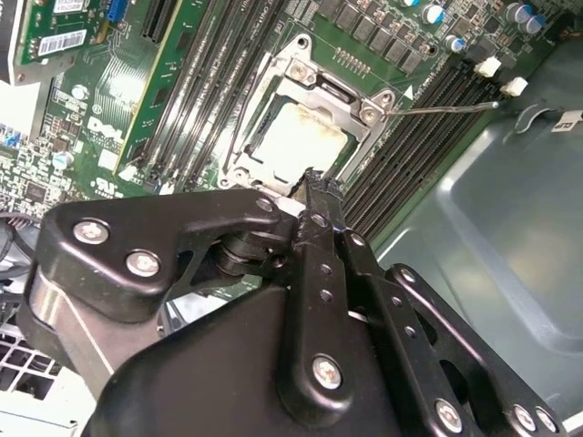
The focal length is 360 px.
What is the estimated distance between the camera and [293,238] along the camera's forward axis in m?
0.114

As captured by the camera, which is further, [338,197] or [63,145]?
[63,145]

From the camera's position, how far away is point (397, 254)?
244mm

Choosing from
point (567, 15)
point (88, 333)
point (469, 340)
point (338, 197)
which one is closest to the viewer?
point (88, 333)

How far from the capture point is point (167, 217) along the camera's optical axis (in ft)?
0.278

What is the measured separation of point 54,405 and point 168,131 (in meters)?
0.189

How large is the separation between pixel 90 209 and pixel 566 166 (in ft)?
0.630

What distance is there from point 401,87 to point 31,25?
16.9 cm

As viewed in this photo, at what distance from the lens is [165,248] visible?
0.075 meters

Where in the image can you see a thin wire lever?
(446, 109)

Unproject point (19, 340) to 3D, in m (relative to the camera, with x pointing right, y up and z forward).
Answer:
(-0.186, -0.085, 0.245)

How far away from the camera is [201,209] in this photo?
95 mm

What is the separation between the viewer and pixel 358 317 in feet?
0.305

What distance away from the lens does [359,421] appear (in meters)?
0.063

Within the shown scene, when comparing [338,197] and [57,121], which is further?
[57,121]

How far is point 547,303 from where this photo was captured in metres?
0.145

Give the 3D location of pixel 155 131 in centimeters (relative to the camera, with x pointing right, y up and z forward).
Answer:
(-7.7, 4.9, 20.5)

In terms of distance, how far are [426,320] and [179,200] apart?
78mm
